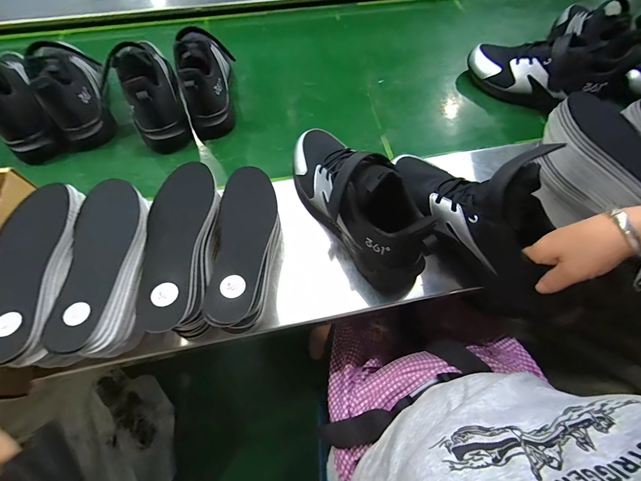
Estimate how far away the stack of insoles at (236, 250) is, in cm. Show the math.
Endpoints: (259, 168), (231, 332)
Real span ≈ 21.4 cm
Apparent span = √((259 - 231)² + (332 - 168)²) = 166 px
Focal length ≈ 290 px
Distance = focal length × real span / apparent span = 290 × 21.4 / 166 = 37.4 cm
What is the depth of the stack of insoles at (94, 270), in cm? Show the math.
Endpoints: (127, 181), (73, 356)
Real span ≈ 21.9 cm
Apparent span = √((127 - 73)² + (356 - 181)²) = 183 px
Distance = focal length × real span / apparent span = 290 × 21.9 / 183 = 34.7 cm
